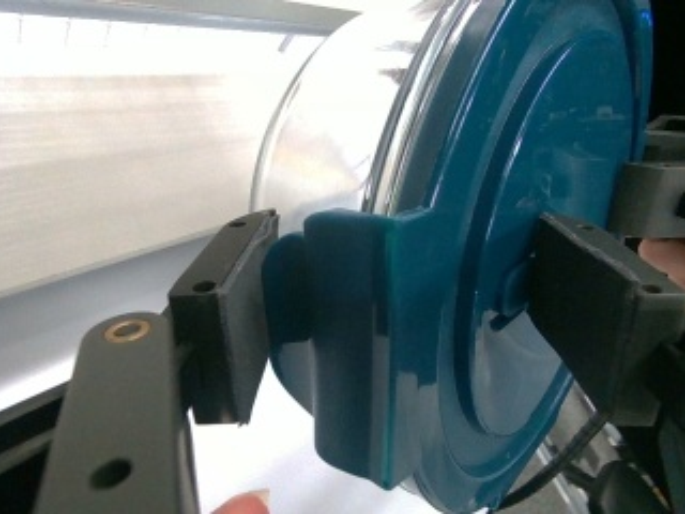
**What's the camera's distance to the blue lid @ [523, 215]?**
4.0 inches.

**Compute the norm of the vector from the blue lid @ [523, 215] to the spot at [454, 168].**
1.1 inches.

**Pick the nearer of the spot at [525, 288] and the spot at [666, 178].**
The spot at [525, 288].

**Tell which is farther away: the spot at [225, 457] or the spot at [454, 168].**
The spot at [225, 457].

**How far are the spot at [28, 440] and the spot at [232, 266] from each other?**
1.5 inches.

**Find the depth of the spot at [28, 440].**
2.7 inches.

